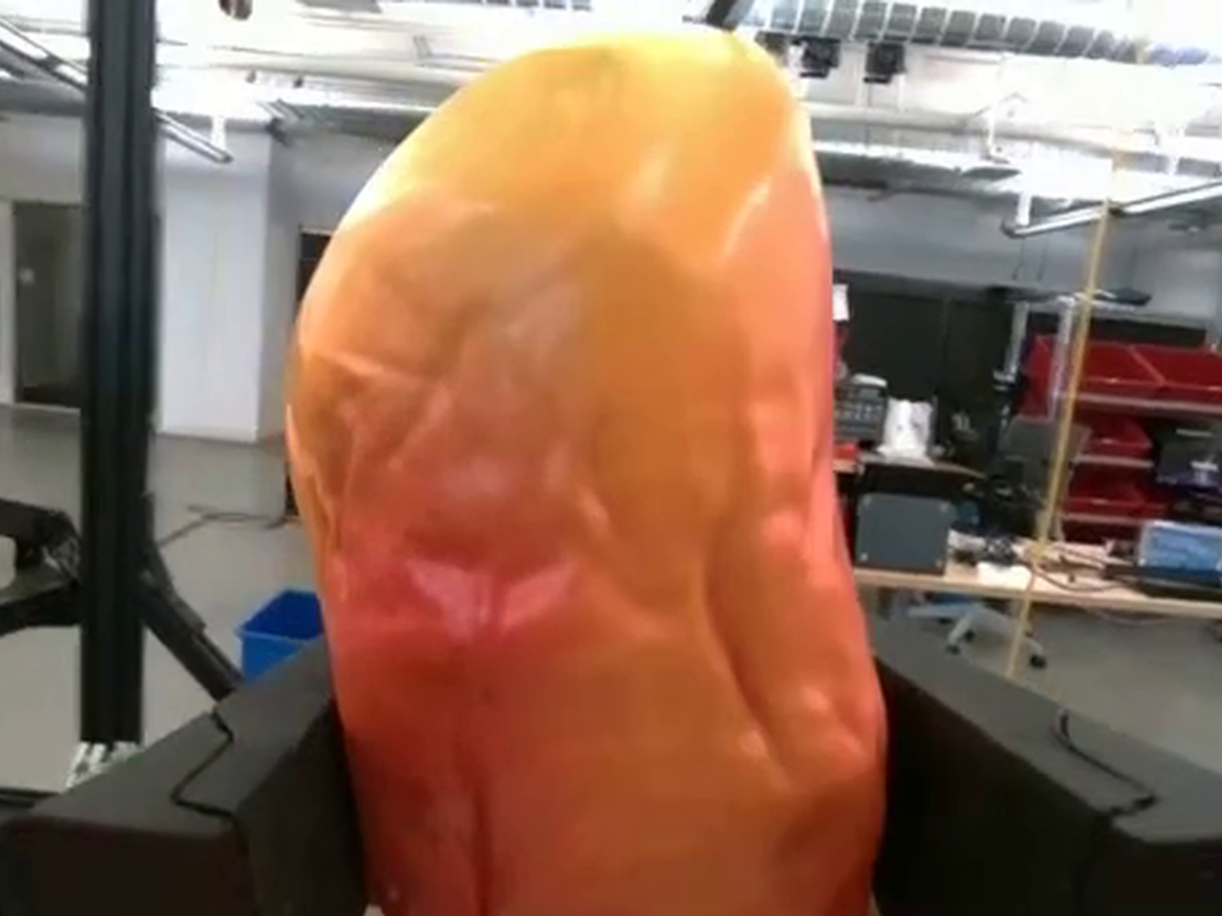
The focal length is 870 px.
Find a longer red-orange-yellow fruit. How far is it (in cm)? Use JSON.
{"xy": [559, 388], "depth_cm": 6.8}
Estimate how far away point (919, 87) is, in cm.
412.8
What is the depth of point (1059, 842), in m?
0.061
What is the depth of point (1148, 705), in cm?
346.6
